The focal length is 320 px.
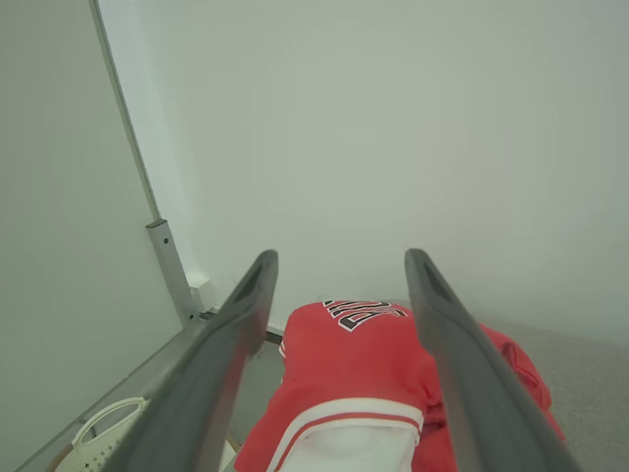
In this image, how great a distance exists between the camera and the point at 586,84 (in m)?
0.363

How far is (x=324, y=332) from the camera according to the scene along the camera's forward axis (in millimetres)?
277

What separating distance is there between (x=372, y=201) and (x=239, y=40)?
1.256 feet

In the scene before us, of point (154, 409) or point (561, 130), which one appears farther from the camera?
point (561, 130)

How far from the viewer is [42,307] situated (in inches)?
22.39

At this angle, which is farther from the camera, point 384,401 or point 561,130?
point 561,130

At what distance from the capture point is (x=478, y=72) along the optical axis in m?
0.420

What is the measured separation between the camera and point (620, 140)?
1.179ft

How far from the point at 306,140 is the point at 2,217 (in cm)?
50.6

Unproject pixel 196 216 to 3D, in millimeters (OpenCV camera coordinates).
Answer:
(-288, -47, 802)

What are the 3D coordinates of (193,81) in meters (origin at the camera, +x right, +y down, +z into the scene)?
(-0.248, -0.319, 0.675)

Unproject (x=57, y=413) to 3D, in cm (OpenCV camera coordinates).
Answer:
(-49.1, 34.0, 59.8)

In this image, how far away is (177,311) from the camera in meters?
0.799

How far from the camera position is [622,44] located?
33.5 centimetres

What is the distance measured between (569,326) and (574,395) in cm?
22.8

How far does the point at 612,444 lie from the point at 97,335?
2.662 ft

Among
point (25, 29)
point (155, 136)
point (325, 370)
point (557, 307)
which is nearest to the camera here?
point (325, 370)

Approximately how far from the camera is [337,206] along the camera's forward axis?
1.954ft

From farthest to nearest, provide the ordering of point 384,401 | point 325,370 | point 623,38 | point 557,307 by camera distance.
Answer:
point 557,307 → point 623,38 → point 325,370 → point 384,401

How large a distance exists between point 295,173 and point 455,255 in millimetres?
330

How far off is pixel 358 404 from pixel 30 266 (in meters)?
0.618

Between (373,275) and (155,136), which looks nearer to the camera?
(373,275)

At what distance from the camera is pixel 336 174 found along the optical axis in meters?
0.576
